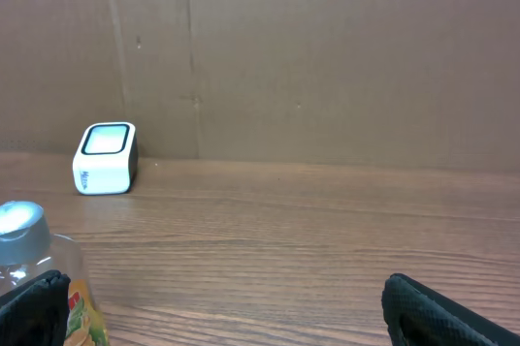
The shiny cap @ <15, 232> is positioned to the gripper's left.
The image puts the shiny cap @ <15, 232> at a depth of 6.8 inches.
